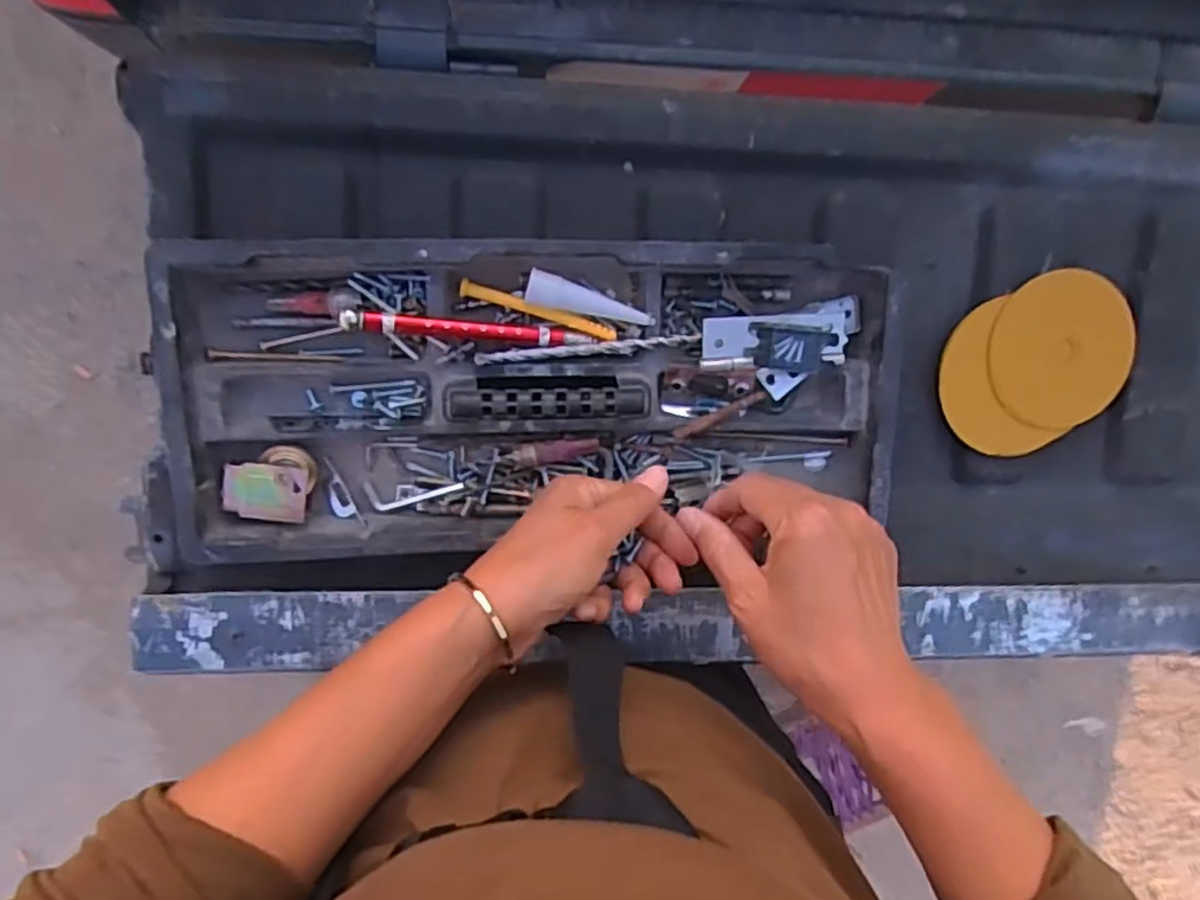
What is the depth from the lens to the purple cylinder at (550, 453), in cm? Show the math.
Opposite edges: (501, 459), (599, 445)
Physical size parallel to the image plane ~ 6.1 cm
Apparent size = sqrt((599 - 501)**2 + (459 - 445)**2) = 99 px
Focal length ~ 770 px
Distance = focal length * physical size / apparent size = 770 * 6.1 / 99 = 47.4 cm
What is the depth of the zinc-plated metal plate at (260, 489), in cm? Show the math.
Opposite edges: (221, 488), (307, 498)
Physical size parallel to the image plane ~ 5.2 cm
Apparent size = sqrt((307 - 221)**2 + (498 - 488)**2) = 87 px
Distance = focal length * physical size / apparent size = 770 * 5.2 / 87 = 46.0 cm
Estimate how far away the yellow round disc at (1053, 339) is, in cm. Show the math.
Opposite edges: (1064, 267), (1064, 431)
Physical size parallel to the image plane ~ 11.0 cm
Apparent size = 431 - 267 = 164 px
Distance = focal length * physical size / apparent size = 770 * 11.0 / 164 = 51.6 cm
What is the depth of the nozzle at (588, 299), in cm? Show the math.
Opposite edges: (527, 283), (653, 324)
Physical size parallel to the image plane ~ 7.9 cm
Apparent size = sqrt((653 - 527)**2 + (324 - 283)**2) = 133 px
Distance = focal length * physical size / apparent size = 770 * 7.9 / 133 = 45.7 cm
